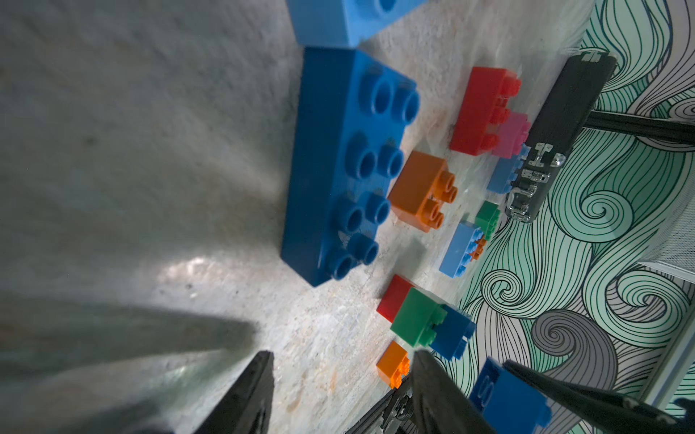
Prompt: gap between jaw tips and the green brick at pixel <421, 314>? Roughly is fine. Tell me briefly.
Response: About 0.09 m straight-line.

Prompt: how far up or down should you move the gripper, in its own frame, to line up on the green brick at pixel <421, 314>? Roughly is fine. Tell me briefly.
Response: Shift 0.04 m down.

